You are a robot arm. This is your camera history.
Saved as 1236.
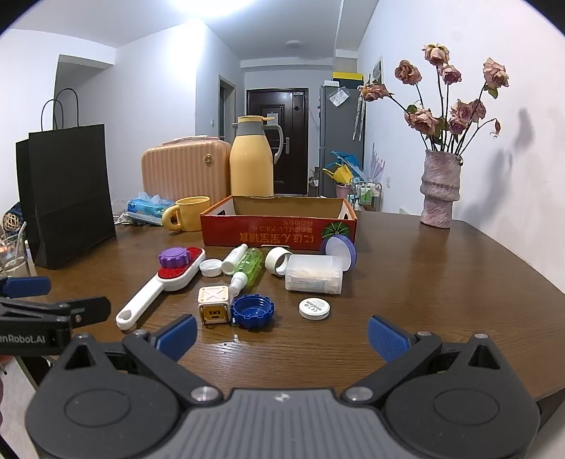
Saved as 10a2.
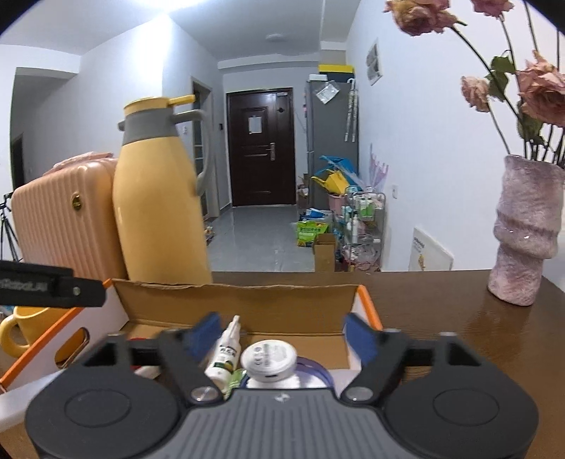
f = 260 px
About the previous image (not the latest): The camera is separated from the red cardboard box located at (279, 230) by 533 millimetres.
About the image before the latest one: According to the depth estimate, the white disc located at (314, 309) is 337 millimetres from the camera.
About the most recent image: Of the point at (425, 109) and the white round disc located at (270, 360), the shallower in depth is the white round disc located at (270, 360).
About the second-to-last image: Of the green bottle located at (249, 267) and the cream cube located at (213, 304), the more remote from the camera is the green bottle.
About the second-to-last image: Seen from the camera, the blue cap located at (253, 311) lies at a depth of 335 millimetres.
